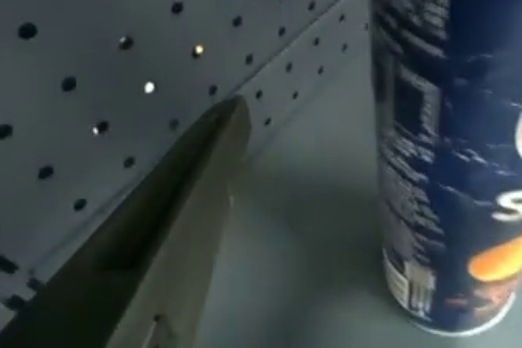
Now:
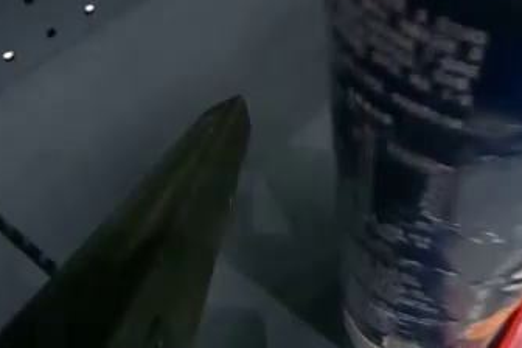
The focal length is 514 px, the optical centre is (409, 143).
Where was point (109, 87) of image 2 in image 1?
[265, 236]
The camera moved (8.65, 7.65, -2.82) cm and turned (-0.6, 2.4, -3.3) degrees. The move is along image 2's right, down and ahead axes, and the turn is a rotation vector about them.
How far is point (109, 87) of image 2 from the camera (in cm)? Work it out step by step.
Same point in image 1: (265, 236)
Lens distortion: small
With the camera's turn undone = (265, 236) rotated by (0.6, -2.4, 3.3) degrees = (237, 222)
Shift in y = 222 − 87 = 135 px
Pixels from centre = 222 − 143 = 79 px
Depth = (focal length × move down − pixels from centre × move ahead) / shift = (514 × 7.65 − 79 × (-2.82)) / 135 = (3932.1 − (-222.78)) / 135 = 4154.88 / 135 = 30.8 cm
